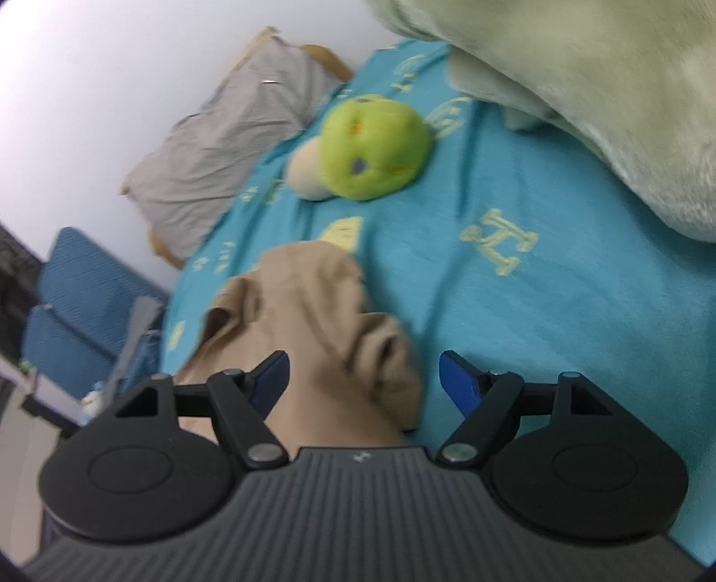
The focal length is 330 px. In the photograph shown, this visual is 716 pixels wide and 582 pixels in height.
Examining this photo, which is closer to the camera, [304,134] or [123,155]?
[304,134]

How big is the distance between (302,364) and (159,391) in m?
0.110

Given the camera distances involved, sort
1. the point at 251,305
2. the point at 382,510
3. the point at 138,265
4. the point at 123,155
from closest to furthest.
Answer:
the point at 382,510
the point at 251,305
the point at 123,155
the point at 138,265

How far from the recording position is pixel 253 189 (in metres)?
0.698

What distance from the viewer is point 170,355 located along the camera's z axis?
1.840 feet

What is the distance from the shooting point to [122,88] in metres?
0.736

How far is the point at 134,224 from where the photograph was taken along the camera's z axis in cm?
97.4

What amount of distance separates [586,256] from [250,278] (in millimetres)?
313

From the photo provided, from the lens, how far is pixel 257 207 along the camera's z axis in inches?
22.93

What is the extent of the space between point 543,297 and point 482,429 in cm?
12.6

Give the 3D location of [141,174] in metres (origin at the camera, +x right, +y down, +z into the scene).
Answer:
(-0.656, -0.308, 0.788)

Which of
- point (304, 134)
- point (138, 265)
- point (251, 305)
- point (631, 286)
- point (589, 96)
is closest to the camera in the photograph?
point (589, 96)

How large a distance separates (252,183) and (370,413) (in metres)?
0.715

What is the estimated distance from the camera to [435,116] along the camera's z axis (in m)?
0.352

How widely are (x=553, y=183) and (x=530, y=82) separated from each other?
0.376 feet

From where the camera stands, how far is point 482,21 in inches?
3.91

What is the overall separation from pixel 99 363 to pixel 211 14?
1.412 metres

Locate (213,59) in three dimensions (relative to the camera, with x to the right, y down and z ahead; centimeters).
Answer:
(-47.3, -69.0, 80.3)

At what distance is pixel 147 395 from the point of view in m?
0.074

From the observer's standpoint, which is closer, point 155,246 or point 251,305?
point 251,305

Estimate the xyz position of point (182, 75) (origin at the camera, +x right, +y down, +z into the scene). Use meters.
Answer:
(-0.572, -0.643, 0.794)

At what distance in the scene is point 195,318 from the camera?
540 mm

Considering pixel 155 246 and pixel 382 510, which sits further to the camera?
pixel 155 246
